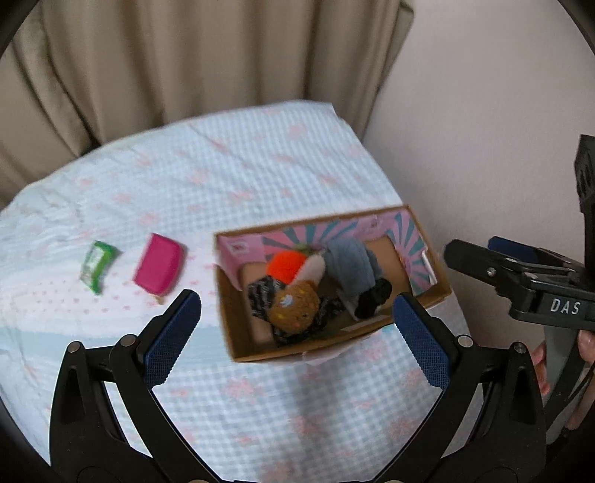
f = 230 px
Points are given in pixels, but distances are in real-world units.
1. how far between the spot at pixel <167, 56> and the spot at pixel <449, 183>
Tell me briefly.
approx 78.8 cm
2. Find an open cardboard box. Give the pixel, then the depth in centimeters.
<237, 330>, 24.0 cm
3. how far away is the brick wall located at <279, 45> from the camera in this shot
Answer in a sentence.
I'd need a view that shows the brick wall, and this one doesn't.
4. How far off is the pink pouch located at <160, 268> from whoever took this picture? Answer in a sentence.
The pink pouch located at <160, 268> sits about 28.5 cm away.
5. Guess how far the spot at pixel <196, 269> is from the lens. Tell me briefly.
Maybe 34.0 cm.
